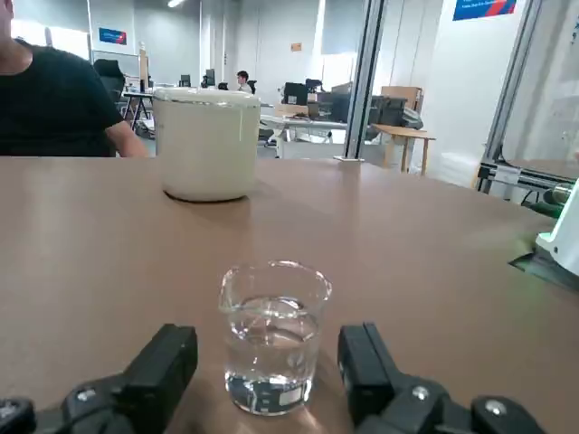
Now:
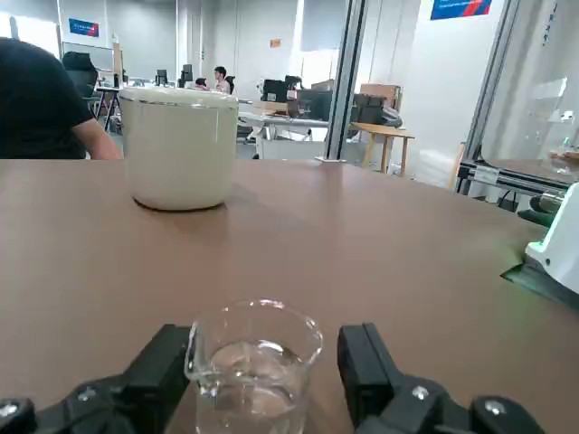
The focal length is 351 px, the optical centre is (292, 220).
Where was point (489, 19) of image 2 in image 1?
[513, 18]
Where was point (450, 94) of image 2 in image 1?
[472, 95]
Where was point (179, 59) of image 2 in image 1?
[202, 64]
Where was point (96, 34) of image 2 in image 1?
[124, 42]
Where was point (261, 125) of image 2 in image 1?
[282, 127]
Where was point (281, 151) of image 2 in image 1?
[301, 152]
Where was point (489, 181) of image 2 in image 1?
[511, 181]
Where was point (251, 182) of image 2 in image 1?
[272, 178]
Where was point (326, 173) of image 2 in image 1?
[344, 171]
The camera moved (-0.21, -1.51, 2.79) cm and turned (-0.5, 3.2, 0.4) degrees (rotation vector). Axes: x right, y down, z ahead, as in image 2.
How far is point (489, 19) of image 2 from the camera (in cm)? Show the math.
Same point in image 1: (513, 18)
Lens distortion: small
Without the rotation = (513, 18) rotated by (0.5, -3.2, -0.4) degrees = (486, 19)
Parallax in x = 486 - 489 = -3 px, too small to triangulate
Depth ≈ 306.5 cm
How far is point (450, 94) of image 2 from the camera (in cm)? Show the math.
Same point in image 1: (472, 95)
Lens distortion: small
Without the rotation = (472, 95) rotated by (0.5, -3.2, -0.4) degrees = (448, 94)
Parallax in x = 448 - 450 = -2 px, too small to triangulate
Depth ≈ 346.7 cm
